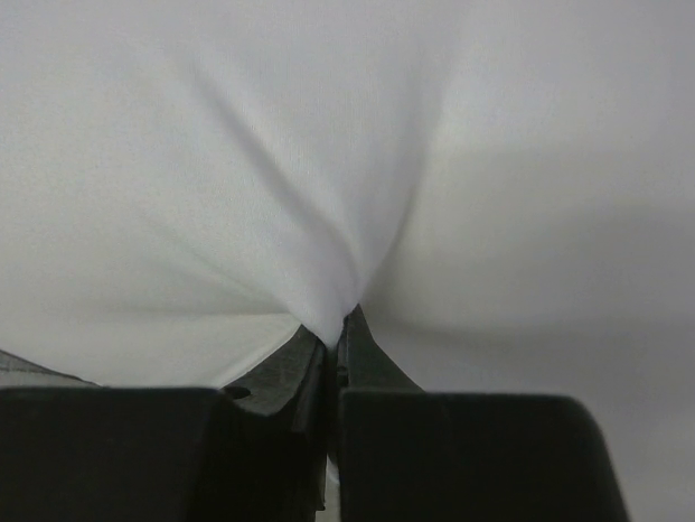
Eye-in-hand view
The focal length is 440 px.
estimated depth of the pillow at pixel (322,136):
15.0 cm.
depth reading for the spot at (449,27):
15.1 cm.
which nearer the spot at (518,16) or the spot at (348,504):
The spot at (348,504).
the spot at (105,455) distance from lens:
3.1 cm.
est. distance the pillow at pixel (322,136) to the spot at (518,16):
7.8 cm.
